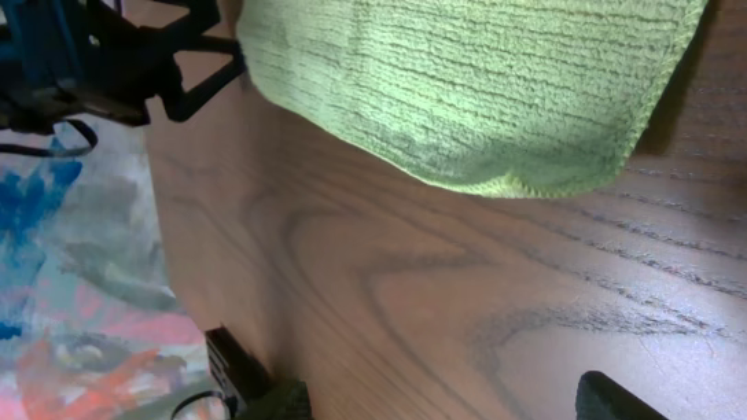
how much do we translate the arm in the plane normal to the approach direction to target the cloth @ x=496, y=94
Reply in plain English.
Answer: Needs 2.1 cm right and 5.4 cm up to point at the cloth @ x=496, y=94.
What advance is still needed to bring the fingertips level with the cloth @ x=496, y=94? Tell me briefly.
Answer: Around 9.3 cm to go.
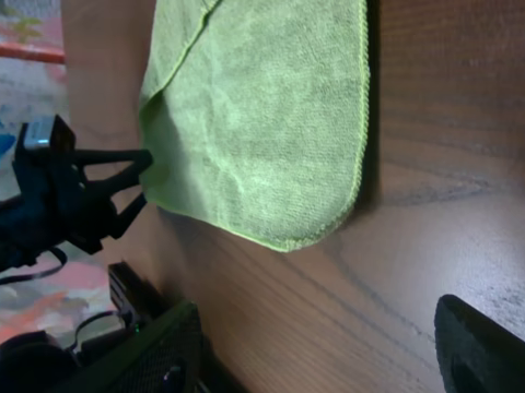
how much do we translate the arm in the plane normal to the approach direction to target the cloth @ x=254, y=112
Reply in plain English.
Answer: Needs 3.9 cm left and 2.2 cm up to point at the cloth.
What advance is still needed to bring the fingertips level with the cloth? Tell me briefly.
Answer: Around 16.8 cm to go.
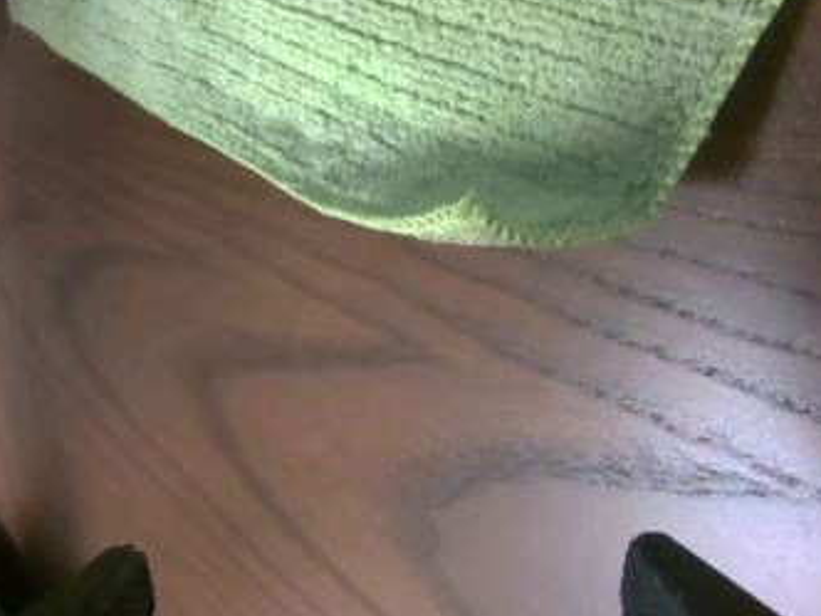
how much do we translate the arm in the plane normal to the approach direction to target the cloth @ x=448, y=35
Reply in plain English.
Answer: Needs 1.5 cm right and 5.4 cm up to point at the cloth @ x=448, y=35.
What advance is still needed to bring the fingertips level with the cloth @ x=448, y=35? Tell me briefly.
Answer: Around 9.7 cm to go.
